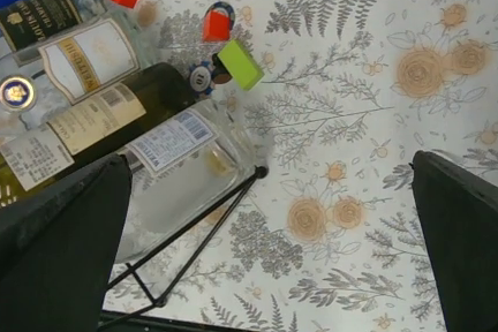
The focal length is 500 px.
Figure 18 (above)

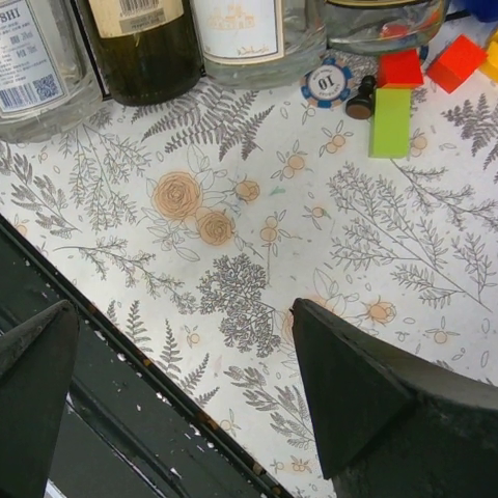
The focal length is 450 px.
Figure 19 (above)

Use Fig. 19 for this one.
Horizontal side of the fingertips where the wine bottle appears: left
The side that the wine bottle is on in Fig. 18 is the left.
